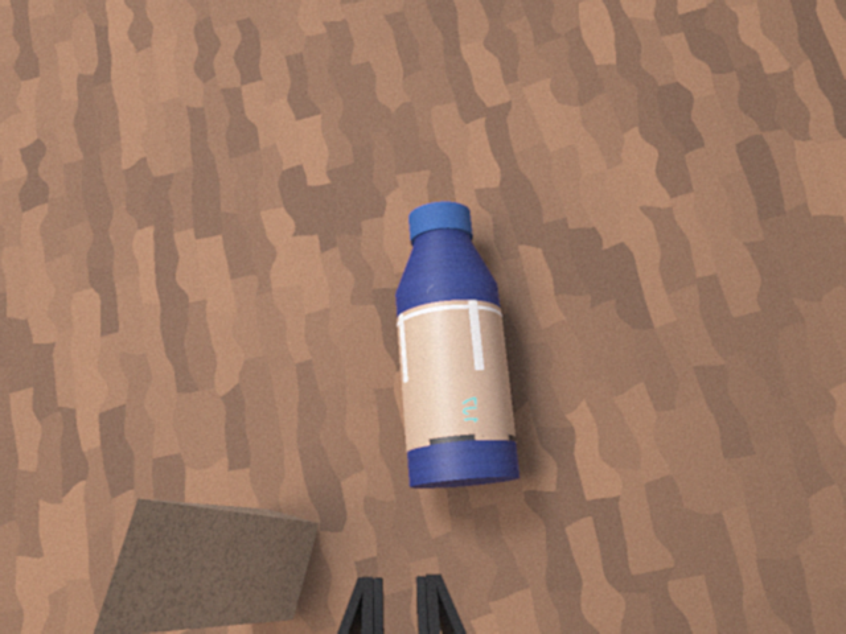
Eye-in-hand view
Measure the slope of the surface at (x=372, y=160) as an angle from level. 0 degrees
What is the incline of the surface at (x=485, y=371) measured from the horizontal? 40 degrees
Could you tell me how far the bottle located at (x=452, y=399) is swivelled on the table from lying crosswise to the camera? 85 degrees
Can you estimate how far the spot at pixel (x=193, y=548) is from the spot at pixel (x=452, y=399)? 11 cm
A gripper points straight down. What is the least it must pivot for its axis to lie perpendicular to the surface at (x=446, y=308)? 4 degrees
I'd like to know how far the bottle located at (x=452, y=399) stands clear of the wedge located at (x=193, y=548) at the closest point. 5 cm
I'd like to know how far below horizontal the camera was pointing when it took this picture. 72 degrees
